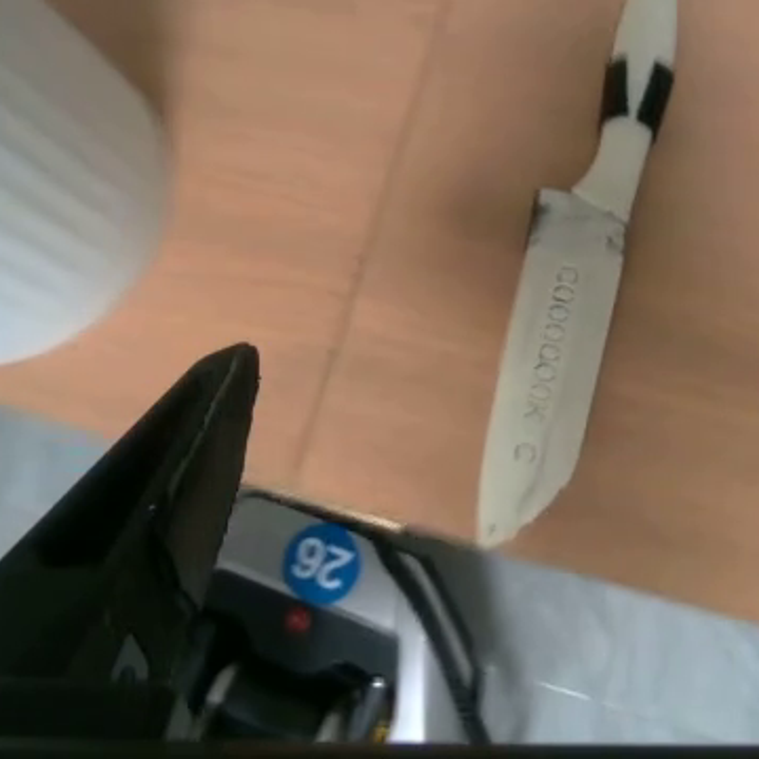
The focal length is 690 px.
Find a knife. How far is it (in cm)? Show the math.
Position in the image: (580, 220)
Edges: (525, 259), (617, 282)
Size in the image = sqrt((617 - 525)**2 + (282 - 259)**2) = 95 px
Physical size ~ 4.0 cm
Distance from the camera = focal length * physical size / size in the image = 690 * 4.0 / 95 = 29.1 cm
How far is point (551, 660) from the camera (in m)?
0.998
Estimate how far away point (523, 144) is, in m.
0.305
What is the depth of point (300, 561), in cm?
102.2
